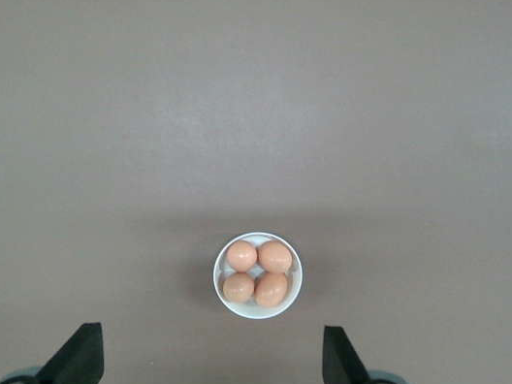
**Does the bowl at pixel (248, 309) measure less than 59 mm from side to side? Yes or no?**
no

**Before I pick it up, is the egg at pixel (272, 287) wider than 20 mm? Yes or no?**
yes

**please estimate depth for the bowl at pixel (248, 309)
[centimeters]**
About 51.6 cm from the camera.

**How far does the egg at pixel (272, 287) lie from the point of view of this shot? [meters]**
About 0.503 m.

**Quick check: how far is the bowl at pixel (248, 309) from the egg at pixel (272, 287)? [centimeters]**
I'd say 4.7 cm.

